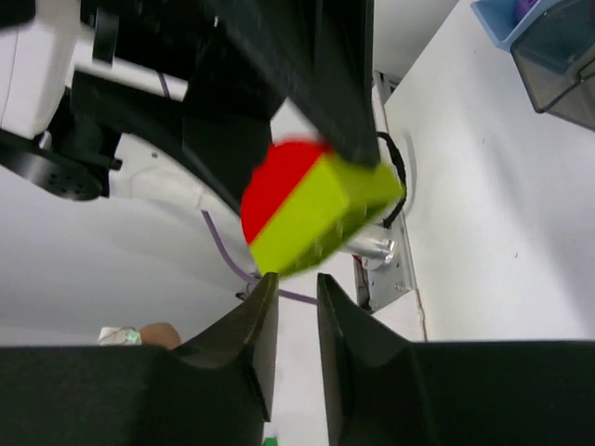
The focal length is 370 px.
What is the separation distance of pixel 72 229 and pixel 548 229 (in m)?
1.30

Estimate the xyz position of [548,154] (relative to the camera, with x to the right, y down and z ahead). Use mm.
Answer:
(211, -63, 312)

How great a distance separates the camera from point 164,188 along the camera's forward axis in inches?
15.76

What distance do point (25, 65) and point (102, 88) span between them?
0.16 metres

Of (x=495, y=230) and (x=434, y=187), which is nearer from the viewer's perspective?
(x=495, y=230)

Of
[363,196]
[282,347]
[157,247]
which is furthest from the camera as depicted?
[157,247]

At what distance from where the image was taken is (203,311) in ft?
5.46

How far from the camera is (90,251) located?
128.0cm

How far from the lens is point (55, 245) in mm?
1245

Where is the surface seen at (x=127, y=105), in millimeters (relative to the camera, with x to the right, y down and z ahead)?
(-84, -58, 173)

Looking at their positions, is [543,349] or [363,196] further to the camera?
[363,196]

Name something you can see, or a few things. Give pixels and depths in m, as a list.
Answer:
- red lego [274, 181]: 0.141 m
- yellow-green lego [321, 214]: 0.124 m

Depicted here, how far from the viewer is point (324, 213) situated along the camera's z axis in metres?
0.12

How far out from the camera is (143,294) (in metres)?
1.52

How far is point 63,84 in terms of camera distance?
0.30 meters

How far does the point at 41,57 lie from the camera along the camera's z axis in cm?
26.1

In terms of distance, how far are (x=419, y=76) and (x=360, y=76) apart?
46.1 cm

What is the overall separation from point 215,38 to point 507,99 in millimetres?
323
